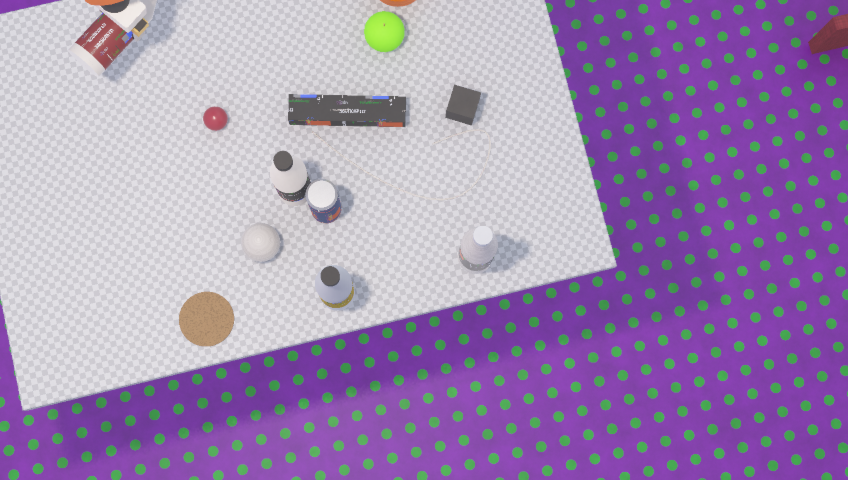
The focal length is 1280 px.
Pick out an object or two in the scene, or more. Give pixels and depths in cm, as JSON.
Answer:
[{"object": "coaster", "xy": [206, 319], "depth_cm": 219.8}]

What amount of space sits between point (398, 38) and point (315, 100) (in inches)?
7.11

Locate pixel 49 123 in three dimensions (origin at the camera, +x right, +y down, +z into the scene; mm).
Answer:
(-658, -205, 2253)

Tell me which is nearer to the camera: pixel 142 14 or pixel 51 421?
pixel 142 14

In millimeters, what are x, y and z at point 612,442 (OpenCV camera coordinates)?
(457, 491, 3111)

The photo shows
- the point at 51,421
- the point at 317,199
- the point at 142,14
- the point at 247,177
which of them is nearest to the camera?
the point at 142,14

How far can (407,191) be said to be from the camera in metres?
2.242

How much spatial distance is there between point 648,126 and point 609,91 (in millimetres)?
133

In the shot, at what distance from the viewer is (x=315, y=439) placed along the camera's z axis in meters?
3.101

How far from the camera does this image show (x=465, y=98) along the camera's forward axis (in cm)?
222.2

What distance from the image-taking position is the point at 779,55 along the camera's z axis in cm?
327.4

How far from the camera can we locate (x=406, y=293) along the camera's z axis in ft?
7.267

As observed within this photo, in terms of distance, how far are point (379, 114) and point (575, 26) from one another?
47.00 inches

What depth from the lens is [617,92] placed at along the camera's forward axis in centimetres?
325.2

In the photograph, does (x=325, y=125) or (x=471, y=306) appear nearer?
(x=325, y=125)

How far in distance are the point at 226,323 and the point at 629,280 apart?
1.294 m

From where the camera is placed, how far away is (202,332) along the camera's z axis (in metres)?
2.195

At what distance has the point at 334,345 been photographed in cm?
313.8
